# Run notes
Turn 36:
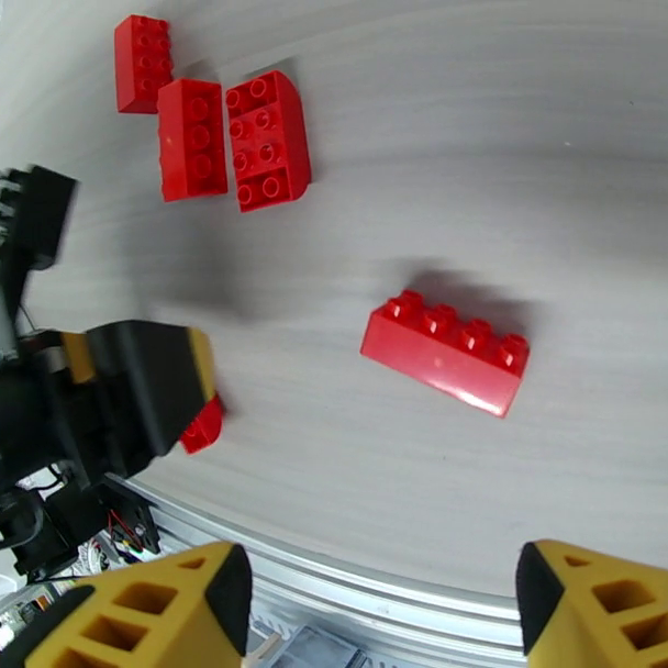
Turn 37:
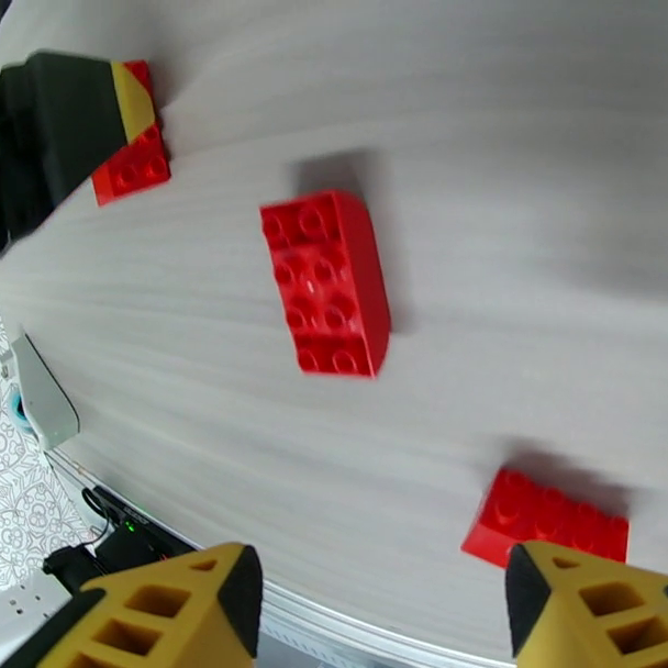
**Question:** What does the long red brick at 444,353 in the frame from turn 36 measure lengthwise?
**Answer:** 2.5 inches

